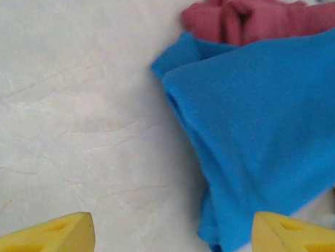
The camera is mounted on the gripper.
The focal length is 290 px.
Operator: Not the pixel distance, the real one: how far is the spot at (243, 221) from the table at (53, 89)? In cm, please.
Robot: approximately 16 centimetres
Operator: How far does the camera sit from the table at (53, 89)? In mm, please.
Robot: approximately 181 millimetres
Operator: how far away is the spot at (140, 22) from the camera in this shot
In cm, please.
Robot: approximately 23 centimetres
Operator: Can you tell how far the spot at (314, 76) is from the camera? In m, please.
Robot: approximately 0.24 metres
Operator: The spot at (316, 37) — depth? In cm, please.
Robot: approximately 25 centimetres
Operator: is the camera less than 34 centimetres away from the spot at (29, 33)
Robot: yes
